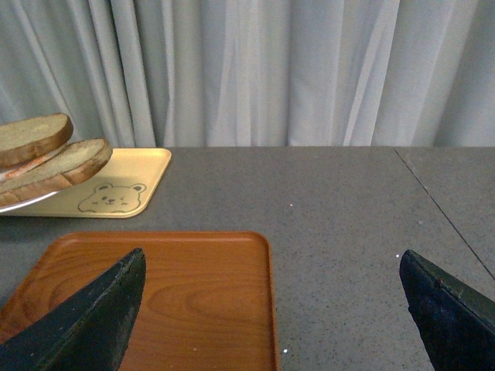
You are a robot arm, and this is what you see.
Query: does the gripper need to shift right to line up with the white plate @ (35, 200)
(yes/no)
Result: No.
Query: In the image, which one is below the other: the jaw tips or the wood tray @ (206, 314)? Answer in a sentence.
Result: The wood tray @ (206, 314) appears below the jaw tips in the image.
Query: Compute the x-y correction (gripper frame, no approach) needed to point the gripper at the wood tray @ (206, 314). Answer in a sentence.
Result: The sideways and vertical offset from the gripper's axis to the wood tray @ (206, 314) is 5.4 centimeters left and 22.4 centimeters down.
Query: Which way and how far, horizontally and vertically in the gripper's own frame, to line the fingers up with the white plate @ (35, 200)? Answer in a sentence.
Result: In the tool frame, pointing the fingers straight at the white plate @ (35, 200) calls for a shift of 24.9 centimeters left and 11.4 centimeters down.
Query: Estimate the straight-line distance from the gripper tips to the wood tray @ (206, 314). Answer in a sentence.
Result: The fingertips are 27.5 centimeters from the wood tray @ (206, 314).
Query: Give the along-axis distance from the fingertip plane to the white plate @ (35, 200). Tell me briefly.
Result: 21.5 centimeters forward.
